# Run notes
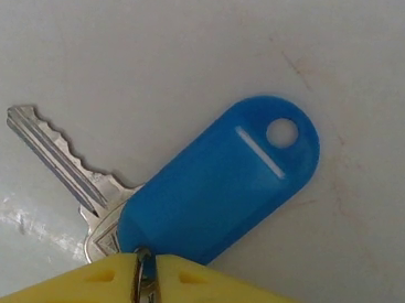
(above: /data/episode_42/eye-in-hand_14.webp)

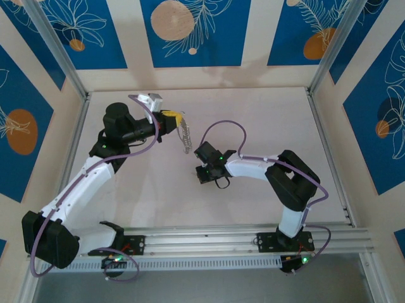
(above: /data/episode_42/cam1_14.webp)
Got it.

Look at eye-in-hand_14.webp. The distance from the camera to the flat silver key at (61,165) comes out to 3.9 in.
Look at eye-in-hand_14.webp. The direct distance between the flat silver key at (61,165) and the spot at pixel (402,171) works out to 2.9 in.
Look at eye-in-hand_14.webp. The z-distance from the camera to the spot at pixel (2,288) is 4.2 in.
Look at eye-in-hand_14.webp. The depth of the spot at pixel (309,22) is 3.5 in.
